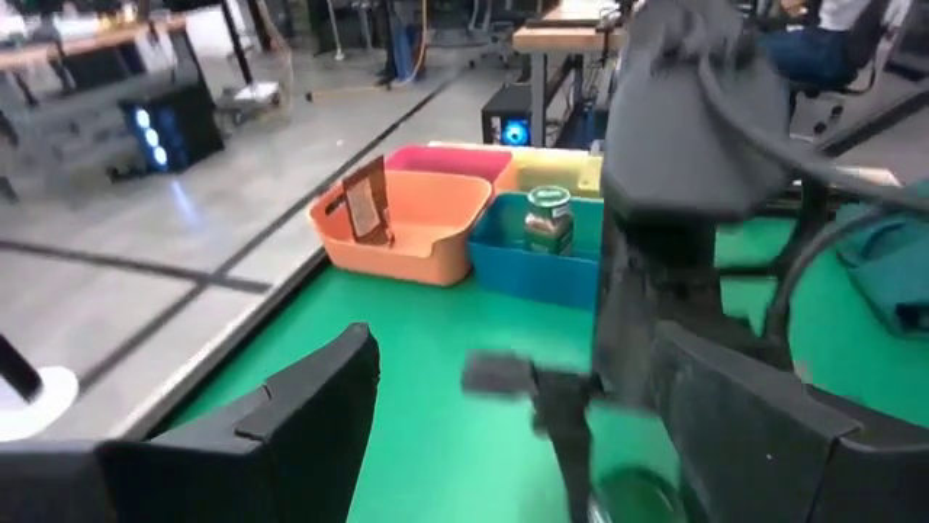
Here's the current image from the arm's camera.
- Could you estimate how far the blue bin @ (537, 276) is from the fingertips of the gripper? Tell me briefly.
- 41.6cm in a straight line.
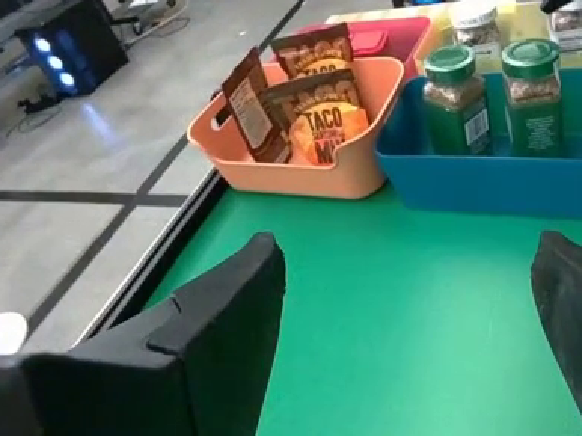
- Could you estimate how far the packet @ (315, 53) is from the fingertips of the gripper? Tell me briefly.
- 42.6cm in a straight line.
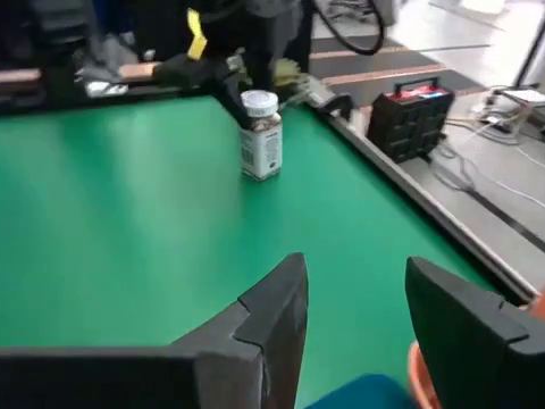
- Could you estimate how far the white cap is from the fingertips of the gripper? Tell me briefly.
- 36.4cm in a straight line.
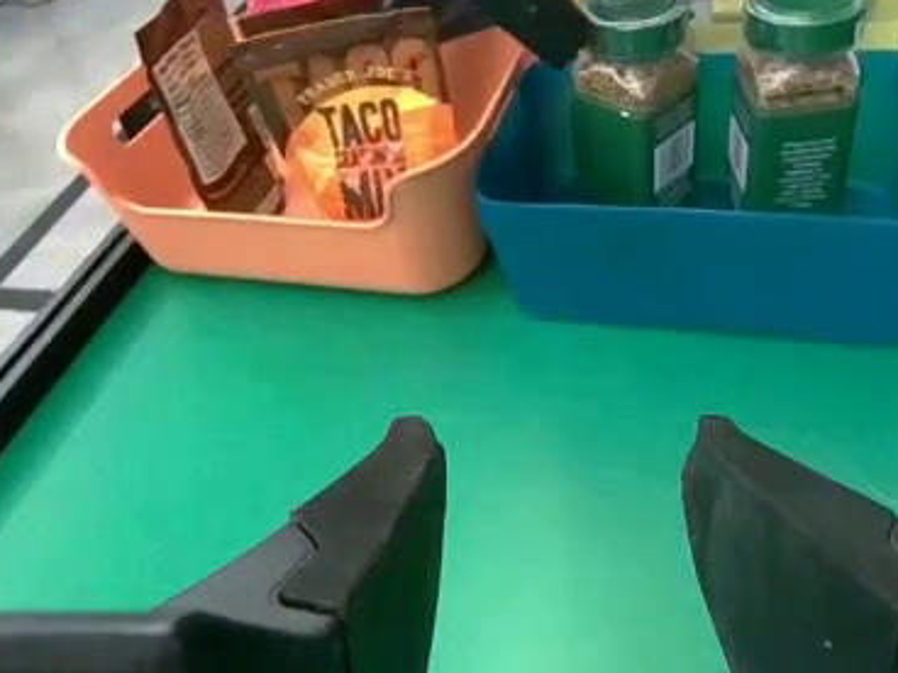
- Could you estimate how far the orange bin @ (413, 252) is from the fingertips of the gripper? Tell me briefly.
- 25.8cm in a straight line.
